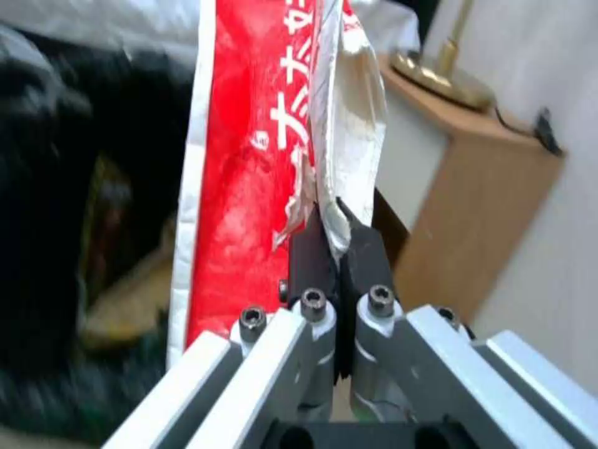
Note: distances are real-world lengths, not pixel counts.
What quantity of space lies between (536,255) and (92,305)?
2.703ft

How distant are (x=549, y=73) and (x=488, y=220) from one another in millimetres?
292

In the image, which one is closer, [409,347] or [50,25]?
[409,347]

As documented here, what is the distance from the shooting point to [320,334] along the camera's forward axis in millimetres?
89

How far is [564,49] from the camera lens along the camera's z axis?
63.6 centimetres

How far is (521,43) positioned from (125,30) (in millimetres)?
879

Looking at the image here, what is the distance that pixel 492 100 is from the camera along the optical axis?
24.27 inches

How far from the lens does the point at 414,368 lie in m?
0.078

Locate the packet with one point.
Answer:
(250, 186)

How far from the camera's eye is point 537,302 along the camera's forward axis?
2.150ft

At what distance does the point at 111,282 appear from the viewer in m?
0.385

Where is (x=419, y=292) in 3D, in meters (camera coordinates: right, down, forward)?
(0.253, 0.110, 0.640)

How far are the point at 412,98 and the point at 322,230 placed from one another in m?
0.488

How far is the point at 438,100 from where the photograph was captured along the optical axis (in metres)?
0.573

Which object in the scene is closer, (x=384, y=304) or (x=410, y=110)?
(x=384, y=304)

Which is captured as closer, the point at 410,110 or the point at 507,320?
the point at 410,110

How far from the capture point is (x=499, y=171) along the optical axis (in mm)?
551

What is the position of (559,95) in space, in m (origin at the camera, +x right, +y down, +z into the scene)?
(0.546, -0.201, 0.638)
